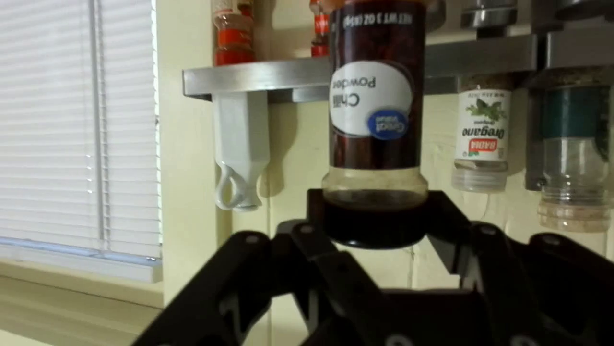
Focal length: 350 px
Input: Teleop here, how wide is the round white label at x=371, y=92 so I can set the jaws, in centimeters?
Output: About 3.4 cm
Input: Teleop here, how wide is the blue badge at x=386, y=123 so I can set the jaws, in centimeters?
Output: About 1.6 cm
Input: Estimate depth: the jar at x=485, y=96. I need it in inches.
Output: About 11.4 in
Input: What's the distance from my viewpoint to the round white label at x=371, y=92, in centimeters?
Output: About 13.7 cm
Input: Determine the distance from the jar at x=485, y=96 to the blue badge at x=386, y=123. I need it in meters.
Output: About 0.194 m
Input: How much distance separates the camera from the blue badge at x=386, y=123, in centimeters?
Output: About 13.8 cm
